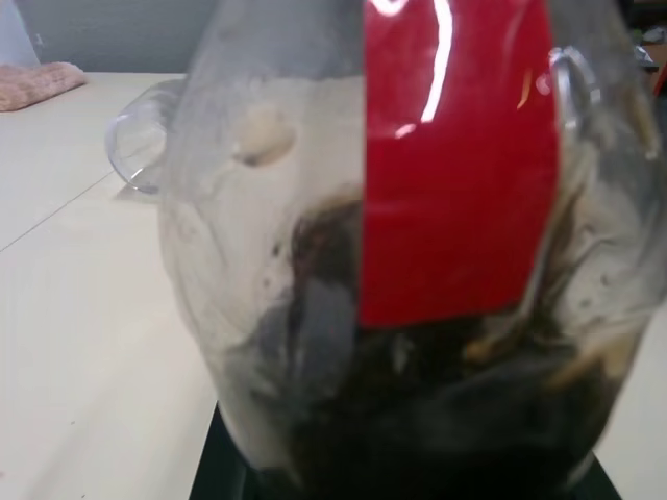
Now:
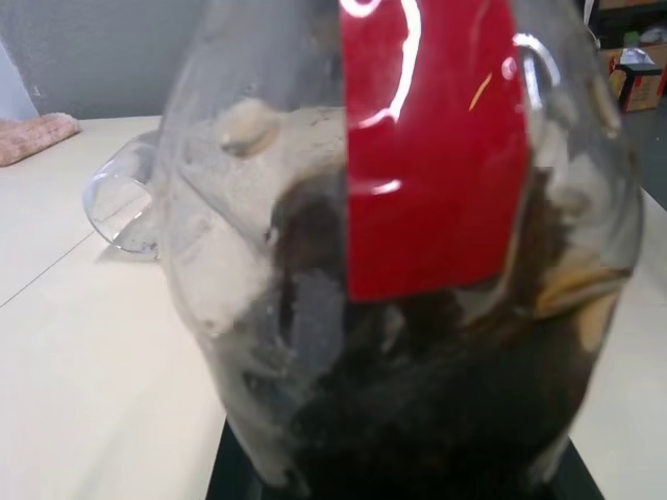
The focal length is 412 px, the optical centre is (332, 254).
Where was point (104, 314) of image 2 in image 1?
[122, 246]
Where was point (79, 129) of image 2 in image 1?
[85, 81]
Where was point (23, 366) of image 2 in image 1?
[48, 285]
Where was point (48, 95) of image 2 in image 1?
[51, 44]
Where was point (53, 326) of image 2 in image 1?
[74, 254]
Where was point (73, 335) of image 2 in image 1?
[93, 263]
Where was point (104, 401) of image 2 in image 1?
[126, 317]
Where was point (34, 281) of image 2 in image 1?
[52, 216]
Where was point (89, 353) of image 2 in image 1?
[109, 278]
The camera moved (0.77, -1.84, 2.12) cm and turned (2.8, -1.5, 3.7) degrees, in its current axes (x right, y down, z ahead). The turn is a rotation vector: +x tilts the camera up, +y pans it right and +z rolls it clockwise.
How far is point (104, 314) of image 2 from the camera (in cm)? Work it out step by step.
In image 1: (122, 246)
Lens distortion: small
Corrected for the turn = (122, 246) rotated by (-2.8, 1.5, -3.7) degrees = (136, 279)
Parallax in y = 279 - 314 = -35 px
Pixels from centre = 279 - 254 = 25 px
Depth = (focal length · move down - pixels from centre · move ahead) / parallax = (412 · (-1.84) - 25 · 2.12) / (-35) = (-758.08 - 53) / (-35) = -811.08 / (-35) = 23.2 cm
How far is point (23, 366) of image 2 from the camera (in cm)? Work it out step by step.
In image 1: (48, 285)
Lens distortion: small
Corrected for the turn = (48, 285) rotated by (-2.8, 1.5, -3.7) degrees = (65, 322)
Parallax in y = 322 - 366 = -44 px
Pixels from centre = 322 - 254 = 68 px
Depth = (focal length · move down - pixels from centre · move ahead) / parallax = (412 · (-1.84) - 68 · 2.12) / (-44) = (-758.08 - 144.16) / (-44) = -902.24 / (-44) = 20.5 cm
